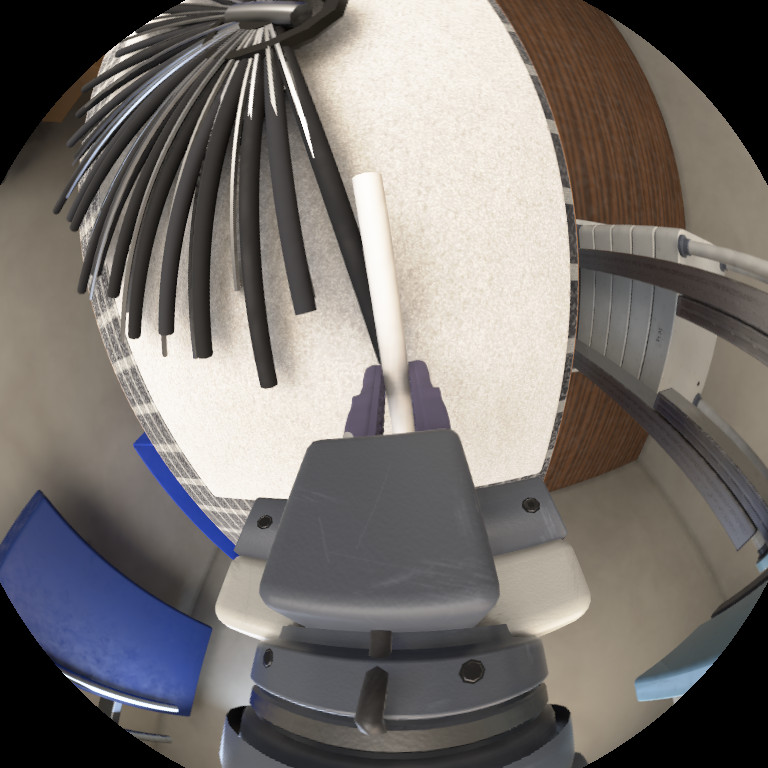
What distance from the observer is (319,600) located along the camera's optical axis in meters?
0.023

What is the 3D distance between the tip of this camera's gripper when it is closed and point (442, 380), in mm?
75

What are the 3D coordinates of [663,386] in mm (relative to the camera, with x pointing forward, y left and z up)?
(378, -695, -6)

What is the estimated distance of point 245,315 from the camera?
20.3 cm

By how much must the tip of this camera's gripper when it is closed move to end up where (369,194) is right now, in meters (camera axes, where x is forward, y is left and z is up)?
(-0.063, 0.015, 0.088)

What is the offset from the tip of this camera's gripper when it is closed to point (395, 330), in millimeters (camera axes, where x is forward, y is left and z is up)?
(-29, 2, 23)

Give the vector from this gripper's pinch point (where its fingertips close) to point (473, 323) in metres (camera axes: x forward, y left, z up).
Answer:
(0.035, -0.066, 0.044)

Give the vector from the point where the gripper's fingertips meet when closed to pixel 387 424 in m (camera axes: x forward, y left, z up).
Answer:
(0.084, 0.005, -0.046)

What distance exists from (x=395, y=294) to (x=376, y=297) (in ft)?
0.033

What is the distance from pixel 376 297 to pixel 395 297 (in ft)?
0.033

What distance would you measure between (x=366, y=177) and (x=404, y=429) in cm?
15.1

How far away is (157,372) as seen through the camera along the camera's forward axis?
23.2 cm

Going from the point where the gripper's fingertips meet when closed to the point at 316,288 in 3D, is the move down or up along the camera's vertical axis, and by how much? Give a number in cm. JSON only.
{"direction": "up", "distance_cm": 7.0}

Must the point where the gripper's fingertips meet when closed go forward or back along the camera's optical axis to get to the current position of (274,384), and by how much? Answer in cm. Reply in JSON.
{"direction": "forward", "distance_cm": 3.3}

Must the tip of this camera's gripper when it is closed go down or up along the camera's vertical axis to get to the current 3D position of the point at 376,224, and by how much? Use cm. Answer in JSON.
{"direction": "up", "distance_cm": 7.3}

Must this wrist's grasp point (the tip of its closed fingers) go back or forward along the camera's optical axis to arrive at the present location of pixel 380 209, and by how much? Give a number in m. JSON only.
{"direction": "back", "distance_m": 0.058}

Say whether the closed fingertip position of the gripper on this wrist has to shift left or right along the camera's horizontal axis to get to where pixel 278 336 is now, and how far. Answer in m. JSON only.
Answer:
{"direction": "left", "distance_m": 0.100}

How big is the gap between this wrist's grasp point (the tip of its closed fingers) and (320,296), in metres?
0.091

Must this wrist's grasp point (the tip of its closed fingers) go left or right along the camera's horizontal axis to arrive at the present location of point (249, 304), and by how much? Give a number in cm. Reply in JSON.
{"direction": "left", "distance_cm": 10.6}

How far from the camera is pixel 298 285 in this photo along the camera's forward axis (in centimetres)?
15.2
